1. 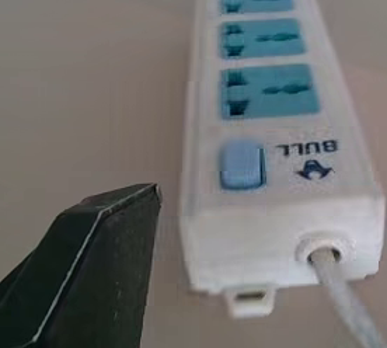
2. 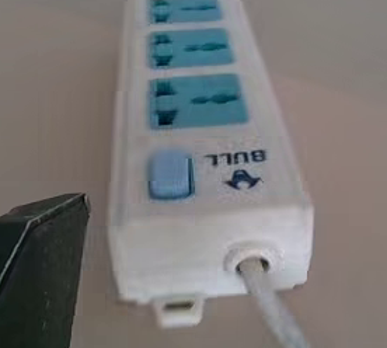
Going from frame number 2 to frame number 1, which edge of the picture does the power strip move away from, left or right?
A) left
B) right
A
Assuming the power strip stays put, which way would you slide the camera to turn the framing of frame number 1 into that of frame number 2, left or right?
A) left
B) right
B
